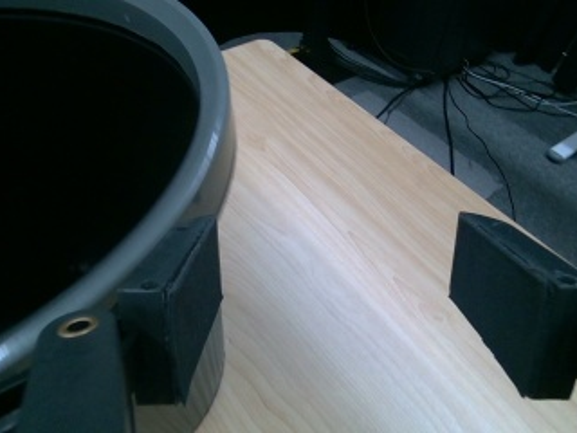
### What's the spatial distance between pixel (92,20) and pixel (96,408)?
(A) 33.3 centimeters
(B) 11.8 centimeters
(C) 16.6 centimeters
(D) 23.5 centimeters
(D) 23.5 centimeters

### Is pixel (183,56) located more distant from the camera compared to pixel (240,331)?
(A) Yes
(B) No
(B) No

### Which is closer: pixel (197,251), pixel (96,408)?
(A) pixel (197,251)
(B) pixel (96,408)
(B) pixel (96,408)

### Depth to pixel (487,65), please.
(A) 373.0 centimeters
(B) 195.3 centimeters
(B) 195.3 centimeters

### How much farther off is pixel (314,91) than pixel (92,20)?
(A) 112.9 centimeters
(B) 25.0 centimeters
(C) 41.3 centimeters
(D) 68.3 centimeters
(C) 41.3 centimeters

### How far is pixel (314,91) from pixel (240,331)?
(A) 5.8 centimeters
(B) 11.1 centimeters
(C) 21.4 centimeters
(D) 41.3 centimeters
(D) 41.3 centimeters

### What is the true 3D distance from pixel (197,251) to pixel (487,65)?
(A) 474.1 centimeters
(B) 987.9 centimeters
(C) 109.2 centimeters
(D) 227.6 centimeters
(D) 227.6 centimeters

